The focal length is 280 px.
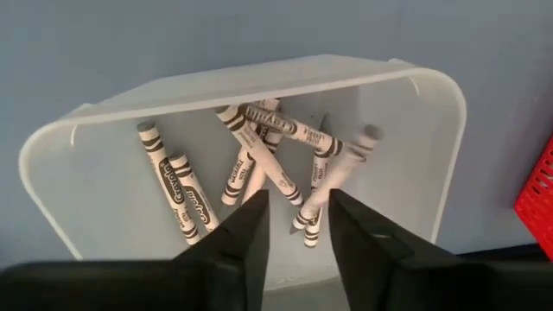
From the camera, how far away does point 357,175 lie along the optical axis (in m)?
0.18

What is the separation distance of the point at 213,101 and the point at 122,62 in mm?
80

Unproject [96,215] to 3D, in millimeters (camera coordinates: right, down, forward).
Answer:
(-112, 37, 174)

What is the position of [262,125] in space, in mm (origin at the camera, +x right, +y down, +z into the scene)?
(-6, -15, 135)

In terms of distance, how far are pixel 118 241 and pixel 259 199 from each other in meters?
0.15

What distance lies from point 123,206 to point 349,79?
15.7 cm

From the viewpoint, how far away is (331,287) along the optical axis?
0.22m

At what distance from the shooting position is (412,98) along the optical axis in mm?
152

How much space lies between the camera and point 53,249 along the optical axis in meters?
0.19

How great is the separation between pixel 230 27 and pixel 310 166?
0.08m

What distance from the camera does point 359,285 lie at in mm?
82

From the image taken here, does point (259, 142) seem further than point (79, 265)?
Yes

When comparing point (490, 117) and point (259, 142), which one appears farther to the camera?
point (490, 117)

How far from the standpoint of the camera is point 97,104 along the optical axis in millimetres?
135

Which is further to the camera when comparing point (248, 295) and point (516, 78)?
point (516, 78)

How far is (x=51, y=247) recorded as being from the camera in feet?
0.61

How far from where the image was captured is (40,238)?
18.0cm
